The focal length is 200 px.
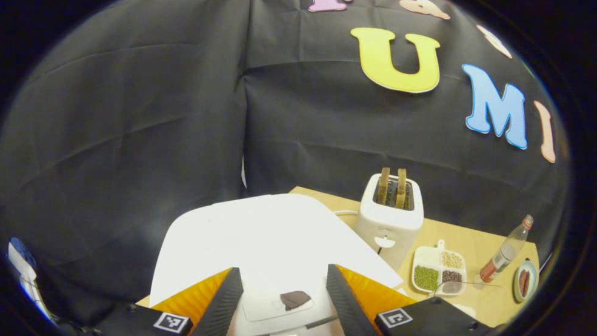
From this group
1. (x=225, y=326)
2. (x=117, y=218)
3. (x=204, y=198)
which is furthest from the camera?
(x=204, y=198)

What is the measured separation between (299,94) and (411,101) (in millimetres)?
351

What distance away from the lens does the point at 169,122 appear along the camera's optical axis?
461 mm

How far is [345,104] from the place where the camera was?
0.551 m

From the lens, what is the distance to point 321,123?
60.4cm

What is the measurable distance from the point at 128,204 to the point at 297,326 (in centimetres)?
59.8

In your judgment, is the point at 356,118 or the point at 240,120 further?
the point at 240,120

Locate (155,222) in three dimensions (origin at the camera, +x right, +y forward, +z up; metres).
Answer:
(-0.465, 0.480, -0.190)

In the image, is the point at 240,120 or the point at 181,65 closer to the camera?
the point at 181,65

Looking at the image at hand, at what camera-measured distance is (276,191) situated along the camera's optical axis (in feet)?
2.607

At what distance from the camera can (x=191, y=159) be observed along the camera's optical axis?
0.547 m

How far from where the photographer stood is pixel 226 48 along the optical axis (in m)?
0.511

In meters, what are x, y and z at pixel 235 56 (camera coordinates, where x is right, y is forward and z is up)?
(-0.202, 0.544, 0.448)

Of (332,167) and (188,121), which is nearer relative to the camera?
(188,121)

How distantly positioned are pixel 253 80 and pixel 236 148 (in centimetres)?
30.0

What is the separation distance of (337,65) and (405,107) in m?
0.244

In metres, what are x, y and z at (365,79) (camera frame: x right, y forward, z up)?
(0.203, 0.495, 0.301)

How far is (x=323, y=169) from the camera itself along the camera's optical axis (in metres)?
0.661

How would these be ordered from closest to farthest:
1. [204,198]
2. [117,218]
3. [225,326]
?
[225,326], [117,218], [204,198]

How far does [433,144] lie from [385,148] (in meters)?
0.156

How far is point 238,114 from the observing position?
630 millimetres

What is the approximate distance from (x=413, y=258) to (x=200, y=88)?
83.2 cm

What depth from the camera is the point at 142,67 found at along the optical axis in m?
0.336
